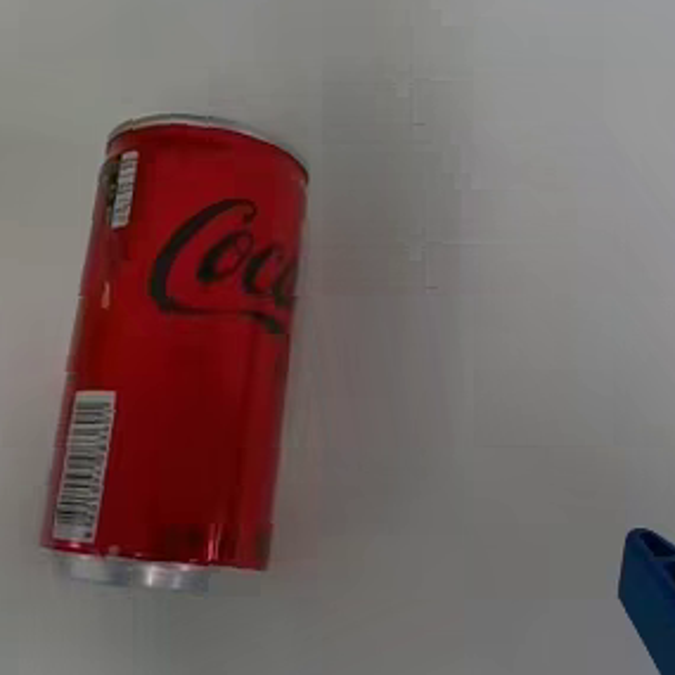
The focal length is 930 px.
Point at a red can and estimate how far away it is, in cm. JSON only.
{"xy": [171, 415], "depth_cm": 19.8}
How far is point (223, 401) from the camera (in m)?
0.202
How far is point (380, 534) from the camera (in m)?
0.238
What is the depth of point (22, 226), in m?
0.271
